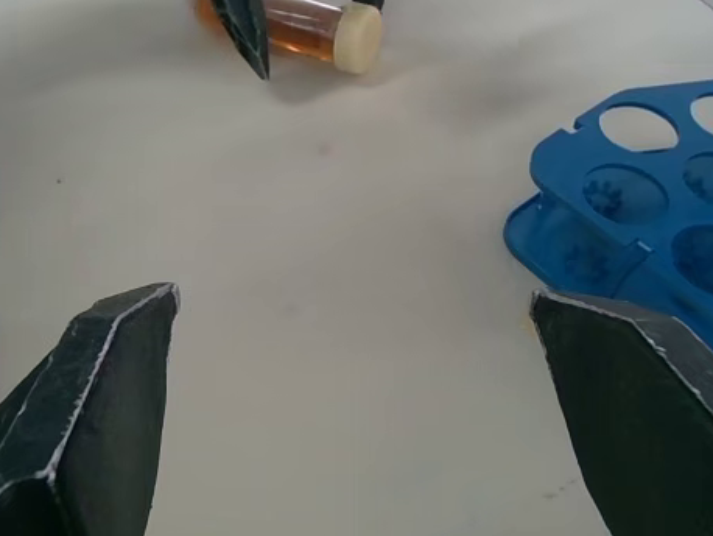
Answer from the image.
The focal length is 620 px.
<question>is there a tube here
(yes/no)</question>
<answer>yes</answer>
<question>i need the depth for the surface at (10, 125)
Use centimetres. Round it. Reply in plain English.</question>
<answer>Around 29 cm.</answer>
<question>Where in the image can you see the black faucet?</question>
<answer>I don't see a black faucet.</answer>
